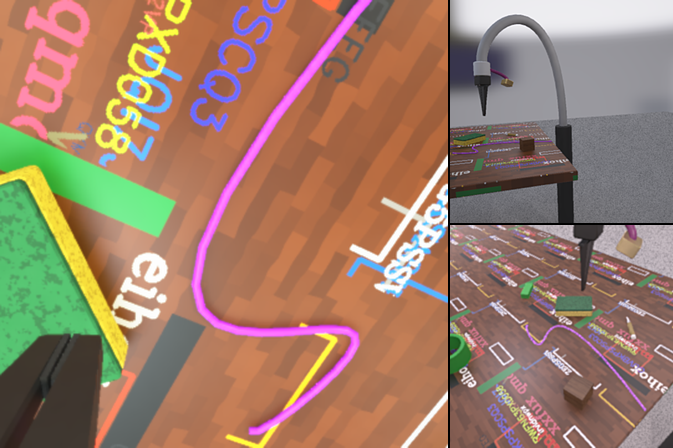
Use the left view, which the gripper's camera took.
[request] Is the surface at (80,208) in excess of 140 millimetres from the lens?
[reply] Yes.
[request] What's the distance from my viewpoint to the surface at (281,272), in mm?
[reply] Around 274 millimetres.
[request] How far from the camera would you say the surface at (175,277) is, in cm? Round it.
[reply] 27 centimetres from the camera.
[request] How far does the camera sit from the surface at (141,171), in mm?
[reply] It's roughly 250 millimetres from the lens.
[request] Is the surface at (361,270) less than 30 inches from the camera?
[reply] Yes.
